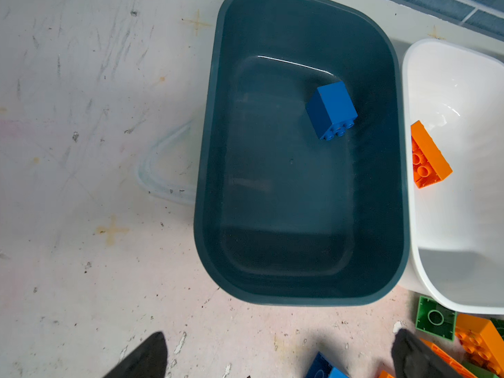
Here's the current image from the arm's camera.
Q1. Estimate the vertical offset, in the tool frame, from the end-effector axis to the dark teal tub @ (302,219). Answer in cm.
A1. 2.9 centimetres down

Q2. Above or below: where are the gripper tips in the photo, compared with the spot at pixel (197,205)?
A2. Below

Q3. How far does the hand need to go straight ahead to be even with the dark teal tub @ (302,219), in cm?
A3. Around 14.0 centimetres

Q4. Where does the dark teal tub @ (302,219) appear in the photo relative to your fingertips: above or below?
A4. Above

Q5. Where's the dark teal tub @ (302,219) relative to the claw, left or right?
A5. Right

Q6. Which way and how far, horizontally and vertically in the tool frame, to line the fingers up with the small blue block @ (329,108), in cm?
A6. 5.3 centimetres to the right and 6.5 centimetres up

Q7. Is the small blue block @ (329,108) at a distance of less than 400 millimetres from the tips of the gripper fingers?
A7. Yep

